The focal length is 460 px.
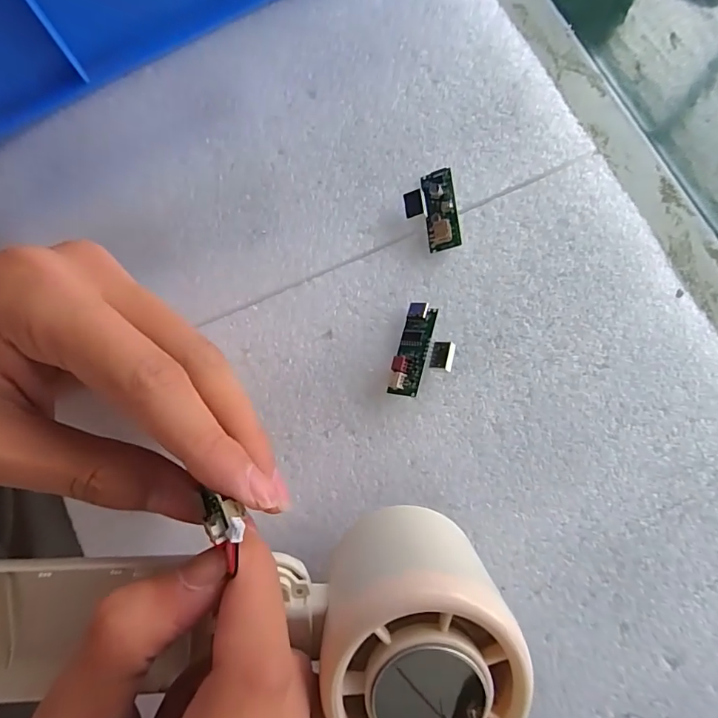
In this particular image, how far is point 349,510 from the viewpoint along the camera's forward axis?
0.595 feet

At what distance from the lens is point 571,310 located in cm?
20.3

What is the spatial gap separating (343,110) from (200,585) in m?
0.207

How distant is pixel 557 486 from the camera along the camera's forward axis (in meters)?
0.185

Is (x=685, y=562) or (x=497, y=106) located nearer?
(x=685, y=562)

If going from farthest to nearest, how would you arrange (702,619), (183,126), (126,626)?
(183,126), (702,619), (126,626)

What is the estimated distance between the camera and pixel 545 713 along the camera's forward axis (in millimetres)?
169

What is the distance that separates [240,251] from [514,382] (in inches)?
5.18

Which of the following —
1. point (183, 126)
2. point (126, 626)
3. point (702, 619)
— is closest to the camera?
point (126, 626)

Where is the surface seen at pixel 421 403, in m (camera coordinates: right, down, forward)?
(0.026, 0.018, 0.192)

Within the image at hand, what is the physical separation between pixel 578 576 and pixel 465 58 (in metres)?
0.240

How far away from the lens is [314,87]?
22.5 centimetres

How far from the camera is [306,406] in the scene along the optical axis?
19.0 centimetres

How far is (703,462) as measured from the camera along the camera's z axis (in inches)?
7.52

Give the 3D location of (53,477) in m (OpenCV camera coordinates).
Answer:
(-0.085, 0.033, 0.129)

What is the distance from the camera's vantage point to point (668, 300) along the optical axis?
20.5cm

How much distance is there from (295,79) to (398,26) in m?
0.062

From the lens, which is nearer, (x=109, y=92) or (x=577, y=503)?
(x=577, y=503)

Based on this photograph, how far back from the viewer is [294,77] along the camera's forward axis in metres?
0.224

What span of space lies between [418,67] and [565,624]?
9.96 inches

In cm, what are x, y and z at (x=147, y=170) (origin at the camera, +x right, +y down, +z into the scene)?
(-9.7, -8.7, 21.3)

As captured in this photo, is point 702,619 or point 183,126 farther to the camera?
point 183,126

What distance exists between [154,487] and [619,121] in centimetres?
29.5
